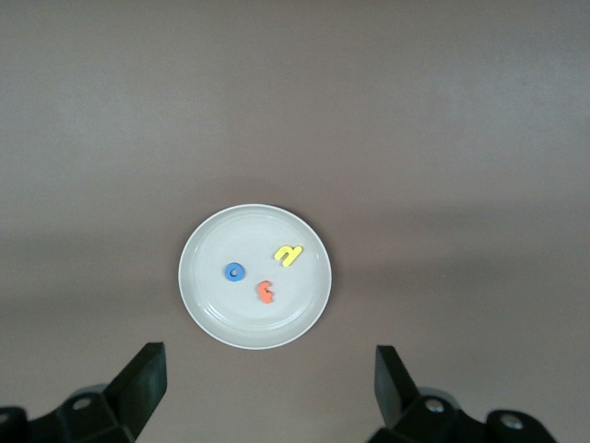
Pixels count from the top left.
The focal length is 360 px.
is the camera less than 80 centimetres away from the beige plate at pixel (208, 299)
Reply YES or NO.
YES

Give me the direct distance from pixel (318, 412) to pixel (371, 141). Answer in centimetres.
about 40 centimetres

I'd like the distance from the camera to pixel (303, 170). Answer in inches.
about 18 inches

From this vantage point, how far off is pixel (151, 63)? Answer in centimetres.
about 43 centimetres

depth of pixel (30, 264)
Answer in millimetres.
about 483 millimetres

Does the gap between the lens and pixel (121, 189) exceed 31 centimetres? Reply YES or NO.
YES

